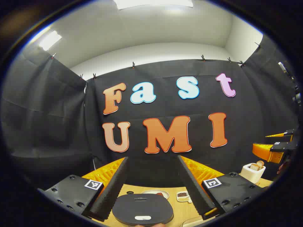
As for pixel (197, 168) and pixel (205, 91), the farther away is pixel (205, 91).
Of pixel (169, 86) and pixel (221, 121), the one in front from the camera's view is pixel (221, 121).
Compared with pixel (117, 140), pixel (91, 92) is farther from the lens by 18.8 cm.
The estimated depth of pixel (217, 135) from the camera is 61.3 cm.
